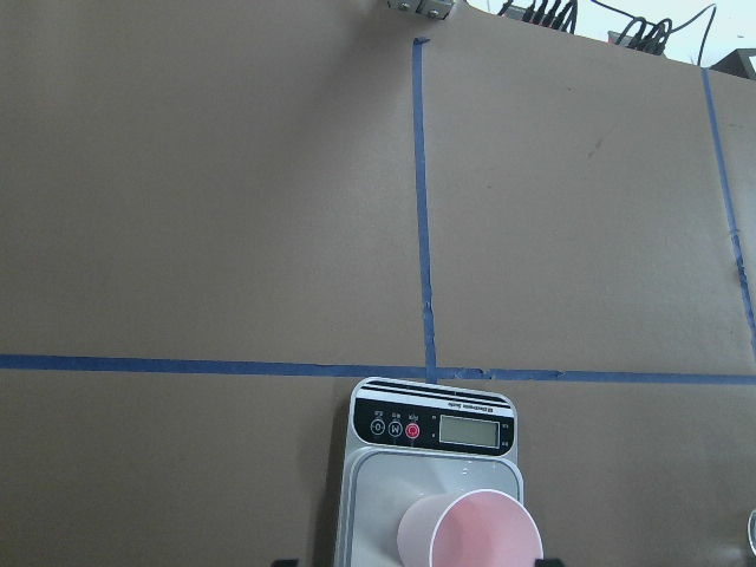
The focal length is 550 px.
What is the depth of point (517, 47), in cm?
60.9
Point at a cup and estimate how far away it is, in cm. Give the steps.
Location: (478, 528)
Edge pixels: (399, 528), (536, 528)
Span in pixels = 536 − 399 = 137 px
Actual span ≈ 9.4 cm
Depth = focal length × actual span / span in pixels = 550 × 9.4 / 137 = 37.7 cm
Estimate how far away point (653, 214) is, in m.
0.608
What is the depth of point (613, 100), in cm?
63.5
